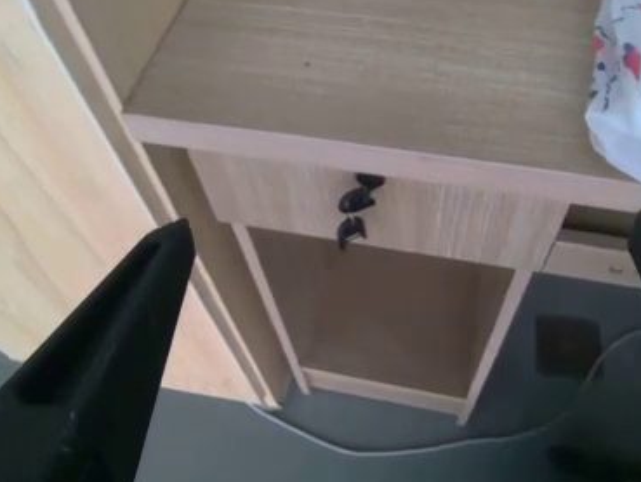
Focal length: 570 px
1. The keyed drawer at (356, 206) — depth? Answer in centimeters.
39.4 cm.
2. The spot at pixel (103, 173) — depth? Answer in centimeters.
43.0 cm.
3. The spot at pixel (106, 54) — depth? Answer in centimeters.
36.4 cm.
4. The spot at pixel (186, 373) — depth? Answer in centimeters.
80.3 cm.
